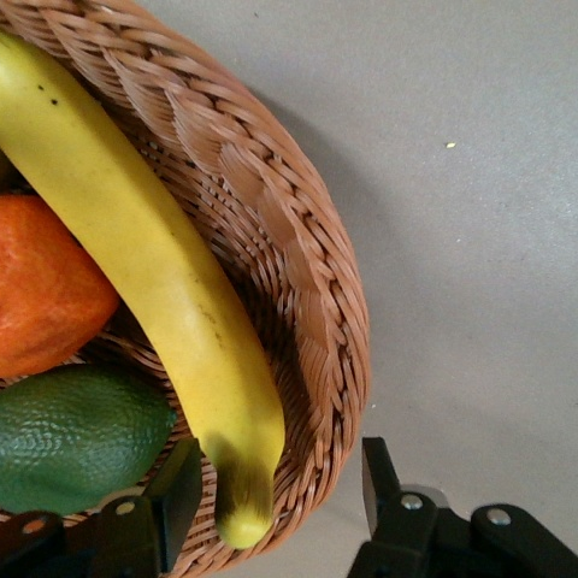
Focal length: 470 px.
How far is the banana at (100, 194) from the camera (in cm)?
15.8
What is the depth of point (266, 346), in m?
0.21
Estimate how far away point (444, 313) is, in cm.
22.4
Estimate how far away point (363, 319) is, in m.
0.16
